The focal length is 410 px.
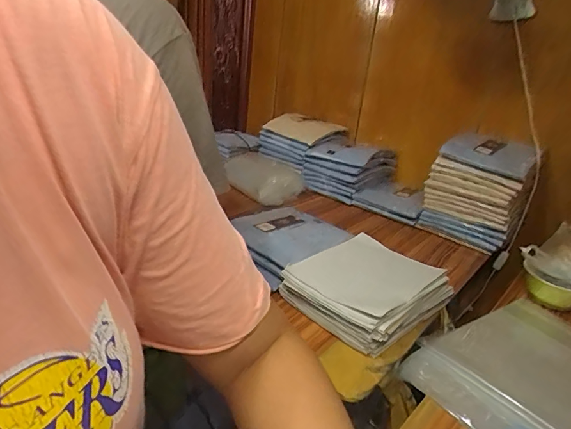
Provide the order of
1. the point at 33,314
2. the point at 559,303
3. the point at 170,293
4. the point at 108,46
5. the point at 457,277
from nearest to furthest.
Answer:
the point at 33,314
the point at 108,46
the point at 170,293
the point at 559,303
the point at 457,277

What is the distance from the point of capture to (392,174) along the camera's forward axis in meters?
1.399

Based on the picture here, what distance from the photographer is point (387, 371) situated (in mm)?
622

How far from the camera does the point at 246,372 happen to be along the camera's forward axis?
29.0 cm

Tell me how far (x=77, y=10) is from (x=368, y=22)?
143.9cm

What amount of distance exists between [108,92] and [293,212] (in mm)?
791

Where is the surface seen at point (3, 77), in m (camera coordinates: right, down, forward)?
(-0.114, -0.055, 0.167)

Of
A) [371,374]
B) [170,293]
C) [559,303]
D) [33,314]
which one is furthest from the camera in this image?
[559,303]

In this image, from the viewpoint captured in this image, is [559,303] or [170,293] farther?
[559,303]

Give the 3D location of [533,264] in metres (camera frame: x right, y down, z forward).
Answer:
(0.496, 0.100, 0.827)

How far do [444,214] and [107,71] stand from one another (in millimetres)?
1078

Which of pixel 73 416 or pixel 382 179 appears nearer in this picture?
pixel 73 416

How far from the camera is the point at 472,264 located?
1.113m

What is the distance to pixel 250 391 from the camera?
0.280 m

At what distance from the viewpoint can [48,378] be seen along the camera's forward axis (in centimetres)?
17.4

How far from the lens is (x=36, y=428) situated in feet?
0.560

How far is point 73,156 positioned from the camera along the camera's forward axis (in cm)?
18.4

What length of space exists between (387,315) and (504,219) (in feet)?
1.801

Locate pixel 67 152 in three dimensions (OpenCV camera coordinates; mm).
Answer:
(-96, -27, 182)

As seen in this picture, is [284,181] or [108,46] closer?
[108,46]

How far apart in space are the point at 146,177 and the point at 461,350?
64.3 cm

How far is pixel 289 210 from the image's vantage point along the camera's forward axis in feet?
3.231

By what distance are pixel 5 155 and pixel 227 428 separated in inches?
51.75
